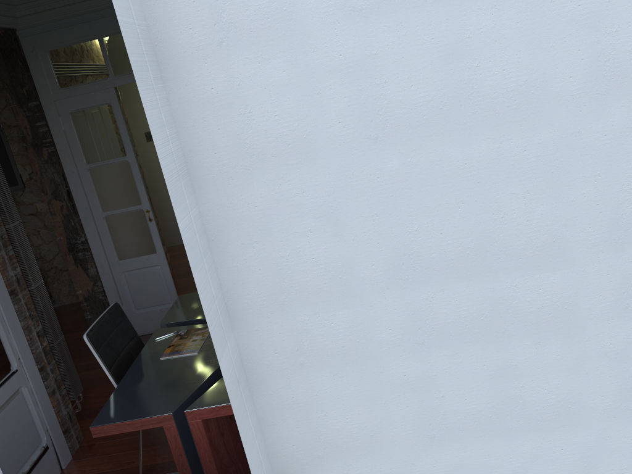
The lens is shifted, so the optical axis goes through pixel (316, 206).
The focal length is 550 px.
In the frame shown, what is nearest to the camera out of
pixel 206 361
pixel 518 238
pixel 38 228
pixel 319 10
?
pixel 319 10

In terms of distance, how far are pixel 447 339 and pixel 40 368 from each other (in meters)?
2.66

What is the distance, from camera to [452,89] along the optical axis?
1525 millimetres

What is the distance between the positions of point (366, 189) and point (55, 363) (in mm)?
2770

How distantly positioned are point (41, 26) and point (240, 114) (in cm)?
356

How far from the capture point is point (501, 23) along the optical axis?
1.47 meters

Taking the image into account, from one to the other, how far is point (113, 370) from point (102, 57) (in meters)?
2.60

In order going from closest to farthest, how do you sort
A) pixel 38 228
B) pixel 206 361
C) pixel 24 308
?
pixel 206 361
pixel 24 308
pixel 38 228

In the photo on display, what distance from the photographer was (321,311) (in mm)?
1717

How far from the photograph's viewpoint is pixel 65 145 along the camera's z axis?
4551 millimetres

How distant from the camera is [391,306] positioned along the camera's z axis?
5.58 ft

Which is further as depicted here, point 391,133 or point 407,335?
point 407,335

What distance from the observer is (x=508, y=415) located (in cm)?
179

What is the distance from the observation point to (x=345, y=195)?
162 centimetres

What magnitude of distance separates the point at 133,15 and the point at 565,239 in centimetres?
137

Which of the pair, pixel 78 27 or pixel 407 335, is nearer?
pixel 407 335

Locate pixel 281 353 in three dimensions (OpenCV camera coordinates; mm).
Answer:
(-110, 473, 1760)

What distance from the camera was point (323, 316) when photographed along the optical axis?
172 cm

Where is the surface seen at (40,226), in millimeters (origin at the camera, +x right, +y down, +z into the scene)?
(-3071, 227, 6090)

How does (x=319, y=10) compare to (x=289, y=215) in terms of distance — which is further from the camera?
(x=289, y=215)

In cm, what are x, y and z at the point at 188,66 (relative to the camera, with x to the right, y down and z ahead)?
(-36, -39, 154)

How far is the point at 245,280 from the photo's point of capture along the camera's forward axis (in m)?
1.70

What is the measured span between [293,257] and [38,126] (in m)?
3.74
